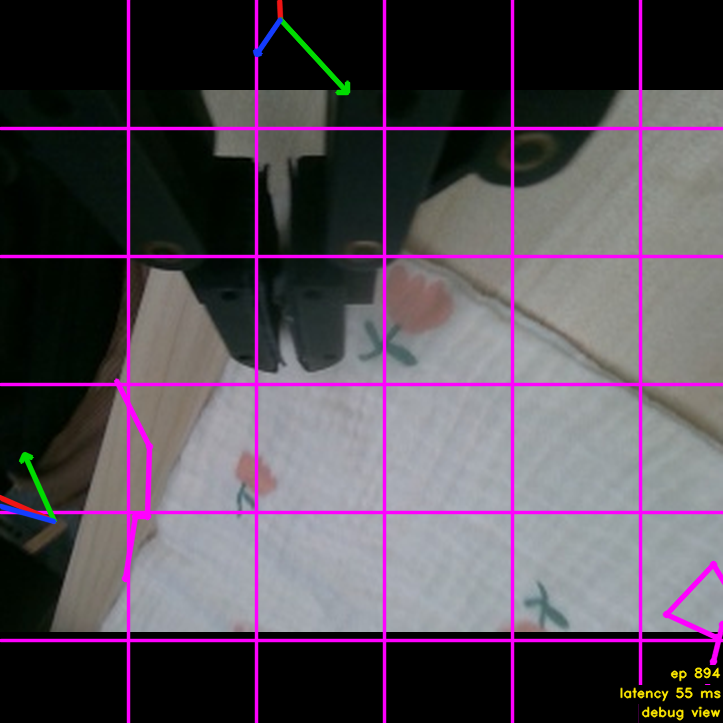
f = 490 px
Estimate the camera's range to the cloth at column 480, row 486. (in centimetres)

13.5 cm

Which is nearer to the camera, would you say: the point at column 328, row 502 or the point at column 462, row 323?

The point at column 462, row 323

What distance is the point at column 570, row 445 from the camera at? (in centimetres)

12.3 cm

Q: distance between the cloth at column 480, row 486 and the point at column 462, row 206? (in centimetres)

7.4 cm

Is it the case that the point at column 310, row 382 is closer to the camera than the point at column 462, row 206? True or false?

False

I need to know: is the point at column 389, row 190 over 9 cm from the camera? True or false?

False

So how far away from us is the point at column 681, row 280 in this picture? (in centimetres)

10.2 cm

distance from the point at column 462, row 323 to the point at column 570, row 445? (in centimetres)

4.1 cm

